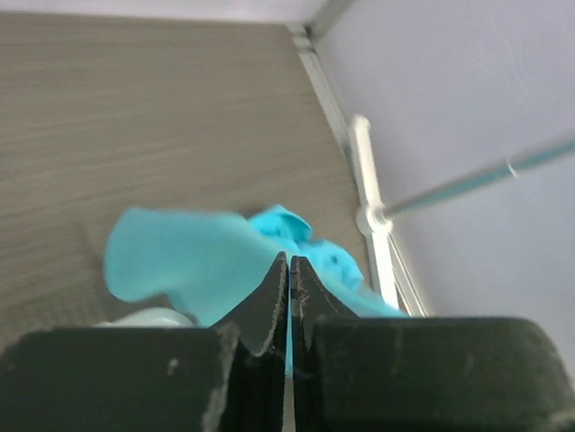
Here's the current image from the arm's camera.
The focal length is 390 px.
Weighing point (402, 50) against point (548, 153) for camera distance, the nearer is point (548, 153).
In this image, the depth of point (440, 158) is roughly 63.7cm.
Along the camera's viewing axis, point (43, 248) is 40.5cm out.
As for point (228, 181) and point (116, 201), the farther away is point (228, 181).
The distance between the lens and point (52, 128) is 44.4cm.
A string stretched from point (548, 153) to point (116, 201) would measure 47.9cm.
